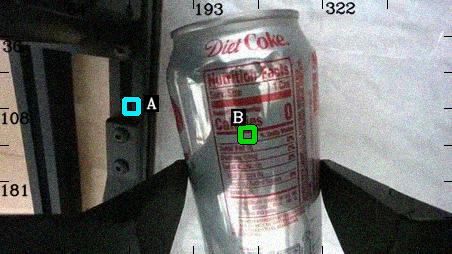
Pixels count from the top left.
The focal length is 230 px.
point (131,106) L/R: left
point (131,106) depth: 13 cm
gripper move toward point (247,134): left by 0 cm, up by 3 cm, back by 2 cm
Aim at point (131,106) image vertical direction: up
